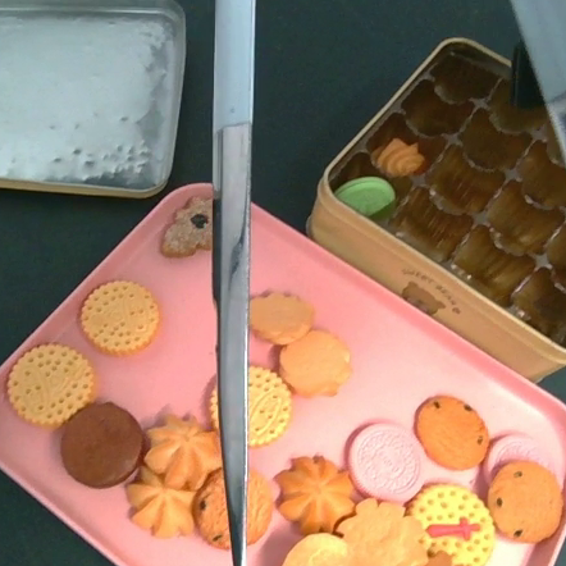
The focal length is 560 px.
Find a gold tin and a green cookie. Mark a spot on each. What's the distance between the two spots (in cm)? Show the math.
Gold tin: at (462, 297), depth ≈ 31.7 cm
Green cookie: at (366, 194), depth ≈ 34.4 cm
Difference across the image ≈ 8.1 cm
Depth difference = 34.4 − 31.7 = 2.7 cm
Distance = √(difference across the image² + depth difference²) = √(8.1² + 2.7²) = 8.5 cm
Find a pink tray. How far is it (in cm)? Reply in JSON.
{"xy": [392, 382], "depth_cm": 33.7}
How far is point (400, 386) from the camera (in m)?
0.336
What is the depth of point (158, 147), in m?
0.396
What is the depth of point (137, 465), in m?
0.294
